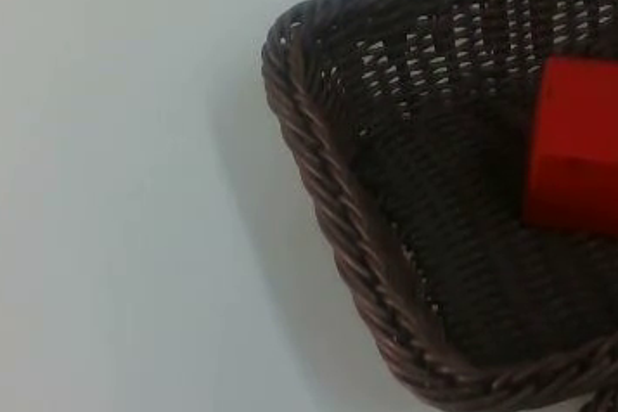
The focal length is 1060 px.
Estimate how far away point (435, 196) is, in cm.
44.8
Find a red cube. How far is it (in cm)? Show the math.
Position in the image: (603, 125)
Endpoints: (592, 232), (613, 62)
Apparent size = √((613 − 592)² + (232 − 62)²) = 171 px
Real size ≈ 6.8 cm
Depth = focal length × real size ÷ apparent size = 1060 × 6.8 ÷ 171 = 42.2 cm
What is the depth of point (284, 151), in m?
0.476
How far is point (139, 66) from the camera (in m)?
0.498
